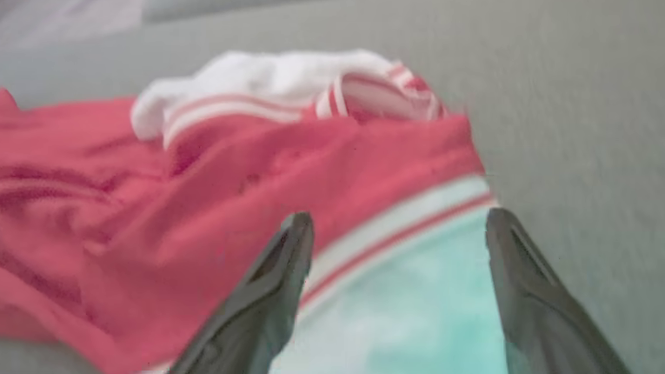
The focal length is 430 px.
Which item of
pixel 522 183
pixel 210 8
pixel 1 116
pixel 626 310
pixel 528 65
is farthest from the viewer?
pixel 210 8

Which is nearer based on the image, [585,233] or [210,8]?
[585,233]

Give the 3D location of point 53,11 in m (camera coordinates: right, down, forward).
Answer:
(-1.134, -0.717, 1.888)

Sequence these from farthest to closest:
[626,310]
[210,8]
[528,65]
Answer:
1. [210,8]
2. [528,65]
3. [626,310]

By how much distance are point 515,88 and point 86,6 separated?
6.651 ft

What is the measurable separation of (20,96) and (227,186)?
31.2 centimetres

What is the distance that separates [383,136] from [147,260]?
0.352 ft

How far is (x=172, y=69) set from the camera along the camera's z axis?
1.172ft

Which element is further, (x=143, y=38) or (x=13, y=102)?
(x=143, y=38)

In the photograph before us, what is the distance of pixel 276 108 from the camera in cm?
23.2

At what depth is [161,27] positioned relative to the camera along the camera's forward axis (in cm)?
45.2

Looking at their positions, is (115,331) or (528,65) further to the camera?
(528,65)

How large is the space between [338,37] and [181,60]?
132mm

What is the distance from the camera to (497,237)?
0.09 m

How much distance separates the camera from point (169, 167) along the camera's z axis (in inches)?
8.80

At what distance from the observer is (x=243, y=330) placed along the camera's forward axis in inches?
3.08

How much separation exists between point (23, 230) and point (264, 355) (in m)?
0.21

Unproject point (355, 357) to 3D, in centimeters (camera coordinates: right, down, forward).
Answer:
(0.8, 6.2, 15.4)

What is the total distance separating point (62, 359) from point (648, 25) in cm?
37.9

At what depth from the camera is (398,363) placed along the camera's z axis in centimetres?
14.6

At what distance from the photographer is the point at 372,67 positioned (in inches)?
9.96

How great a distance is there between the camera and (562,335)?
0.07 m

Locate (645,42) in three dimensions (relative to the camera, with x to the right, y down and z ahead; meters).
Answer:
(0.196, -0.092, 0.243)
